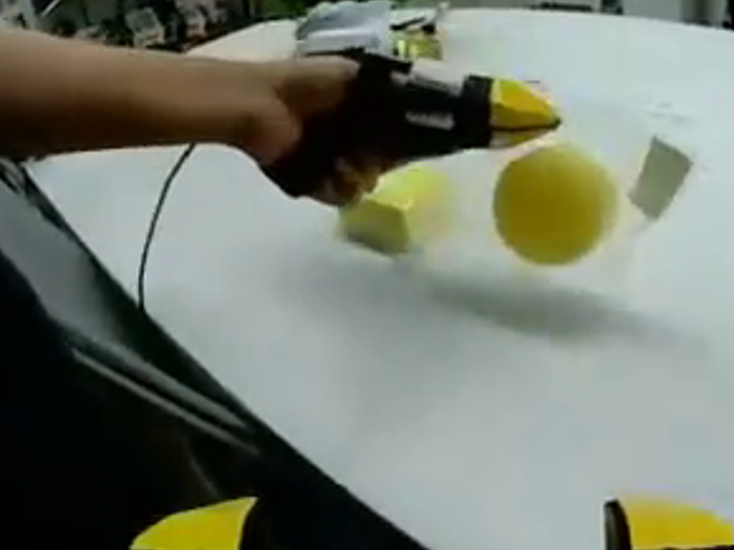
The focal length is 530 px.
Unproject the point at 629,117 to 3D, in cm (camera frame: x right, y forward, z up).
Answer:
(31.8, 57.8, 19.7)

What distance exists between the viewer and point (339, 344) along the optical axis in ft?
1.231

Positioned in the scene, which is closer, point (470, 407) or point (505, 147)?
point (470, 407)

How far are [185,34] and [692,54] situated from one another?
16.215 ft

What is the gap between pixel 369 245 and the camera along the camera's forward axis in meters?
0.468

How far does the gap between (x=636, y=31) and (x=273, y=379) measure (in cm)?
100.4

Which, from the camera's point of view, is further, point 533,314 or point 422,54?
point 422,54

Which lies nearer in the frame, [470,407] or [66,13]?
[470,407]

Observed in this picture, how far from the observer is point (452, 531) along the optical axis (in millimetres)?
241

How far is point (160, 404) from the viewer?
28.5cm

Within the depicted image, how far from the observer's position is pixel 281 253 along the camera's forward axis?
0.495 meters

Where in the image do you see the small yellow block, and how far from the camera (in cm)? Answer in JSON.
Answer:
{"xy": [389, 210], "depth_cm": 43.5}

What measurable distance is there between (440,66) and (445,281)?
0.532ft

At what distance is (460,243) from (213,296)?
0.222 metres

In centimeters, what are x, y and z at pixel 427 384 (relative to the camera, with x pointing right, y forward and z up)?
(3.7, 32.5, -6.8)

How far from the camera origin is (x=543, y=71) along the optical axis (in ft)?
2.527

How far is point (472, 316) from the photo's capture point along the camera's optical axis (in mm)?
365

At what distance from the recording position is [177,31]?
4587mm
